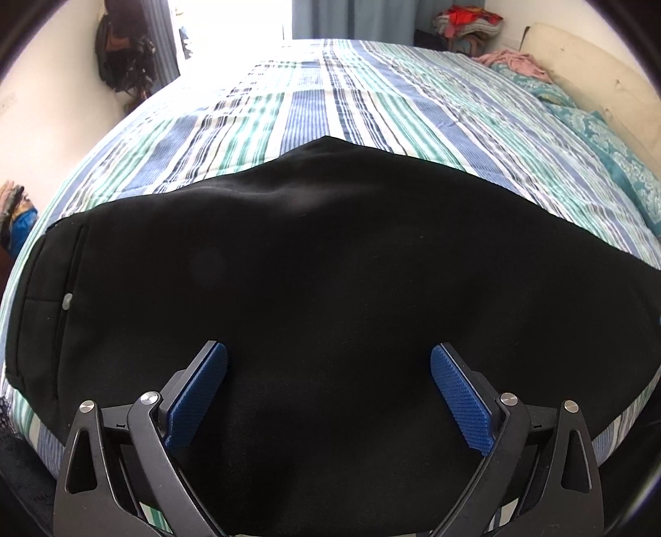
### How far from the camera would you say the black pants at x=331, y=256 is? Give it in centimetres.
13.1

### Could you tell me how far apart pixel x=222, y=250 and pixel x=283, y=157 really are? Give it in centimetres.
9.1

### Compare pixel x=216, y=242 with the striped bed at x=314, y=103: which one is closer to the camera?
pixel x=216, y=242

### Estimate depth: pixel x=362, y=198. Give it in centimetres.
14.6

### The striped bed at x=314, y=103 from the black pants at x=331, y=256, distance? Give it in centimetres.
30.9

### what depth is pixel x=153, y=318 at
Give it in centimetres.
11.5

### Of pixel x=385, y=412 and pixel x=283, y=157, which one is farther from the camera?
pixel x=283, y=157

